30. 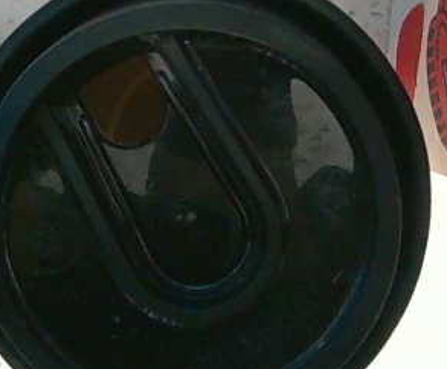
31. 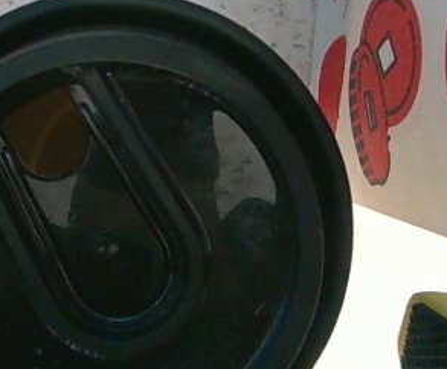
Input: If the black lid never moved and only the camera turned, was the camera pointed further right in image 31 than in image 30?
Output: yes
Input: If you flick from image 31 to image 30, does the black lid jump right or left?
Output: right
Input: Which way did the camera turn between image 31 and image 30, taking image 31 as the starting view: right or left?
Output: left
